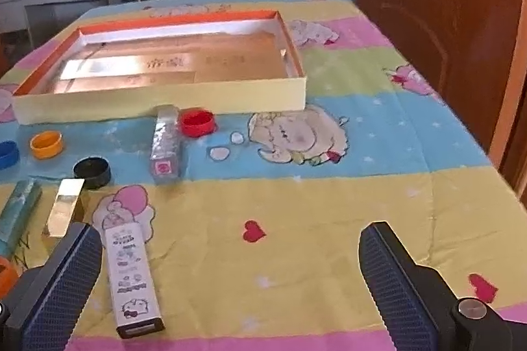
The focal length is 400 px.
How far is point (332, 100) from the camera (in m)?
0.390
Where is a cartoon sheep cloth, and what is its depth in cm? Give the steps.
Pixel: (307, 137)
Edge pixels: (248, 136), (346, 134)
Size in pixels = √((346 − 248)² + (136 − 134)²) = 98 px
True size ≈ 8.5 cm
Depth = focal length × true size / size in pixels = 400 × 8.5 / 98 = 34.7 cm
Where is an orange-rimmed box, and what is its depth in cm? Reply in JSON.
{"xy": [239, 61], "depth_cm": 46.9}
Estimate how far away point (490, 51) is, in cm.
60.8
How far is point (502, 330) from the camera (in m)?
0.058
